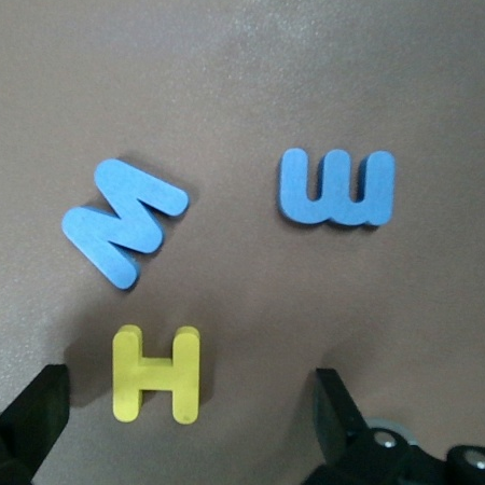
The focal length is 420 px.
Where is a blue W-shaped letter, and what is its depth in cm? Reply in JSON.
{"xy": [98, 232], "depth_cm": 13.7}
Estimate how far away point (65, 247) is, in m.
0.145
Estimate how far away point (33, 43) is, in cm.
14.1
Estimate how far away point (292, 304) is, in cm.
14.5
